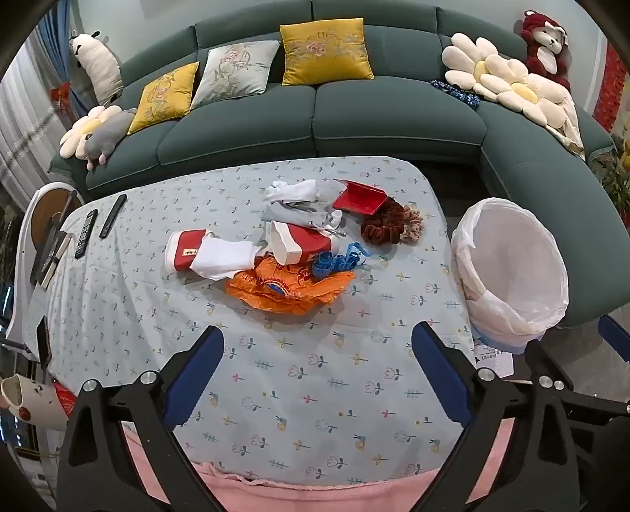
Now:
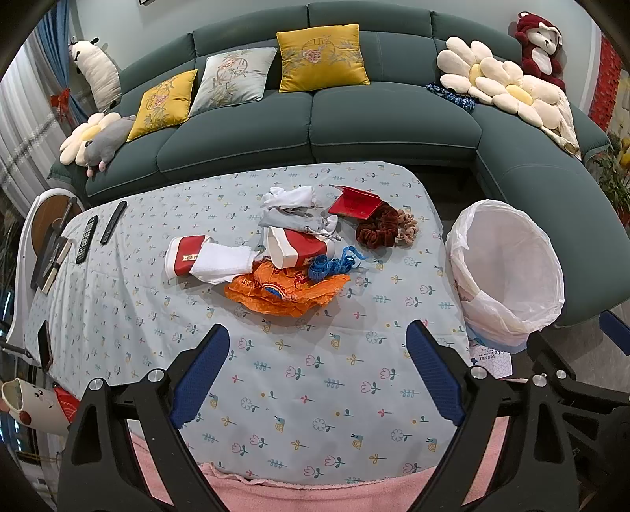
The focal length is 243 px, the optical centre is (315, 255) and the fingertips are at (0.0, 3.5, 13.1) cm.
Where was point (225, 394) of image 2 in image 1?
[225, 392]
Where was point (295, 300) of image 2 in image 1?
[299, 298]
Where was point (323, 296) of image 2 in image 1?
[327, 294]
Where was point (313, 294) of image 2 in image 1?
[317, 291]
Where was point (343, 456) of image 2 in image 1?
[346, 457]
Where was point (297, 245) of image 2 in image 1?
[301, 241]
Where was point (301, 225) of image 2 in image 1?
[305, 220]
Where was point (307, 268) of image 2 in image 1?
[311, 265]
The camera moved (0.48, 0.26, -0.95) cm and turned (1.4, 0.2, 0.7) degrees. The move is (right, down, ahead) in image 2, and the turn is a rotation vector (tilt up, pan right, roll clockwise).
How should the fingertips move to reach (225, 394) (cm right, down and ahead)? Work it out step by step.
Match in image 1: (225, 392)
Lens distortion: too large to triangulate
Estimated depth ≈ 27.4 cm
Right of the camera ≈ -12.3 cm
Down from the camera ≈ 18.7 cm
From the fingertips = (right, down, depth) − fingertips = (-12.3, 18.7, 27.4) − (0.0, 3.5, 13.1) = (-12.3, 15.2, 14.3) cm
Between the fingers? no
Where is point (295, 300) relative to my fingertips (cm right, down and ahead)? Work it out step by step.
Match in image 1: (299, 298)
Lens distortion: small
With the camera's turn undone = (299, 298) rotated by (-1.4, -0.2, -0.7) degrees = (299, 304)
Disparity in x = 299 − 295 = 4 px, too small to triangulate
Estimated depth ≈ 28.1 cm
Right of the camera = (x − centre x) × depth / focal length = (295 − 315) × 28.1 / 243 = -2.3 cm
Down from the camera = (y − centre y) × depth / focal length = (300 − 255) × 28.1 / 243 = 5.2 cm
From the fingertips = (right, down, depth) − fingertips = (-2.3, 5.2, 28.1) − (0.0, 3.5, 13.1) = (-2.3, 1.7, 15.0) cm
Between the fingers? no
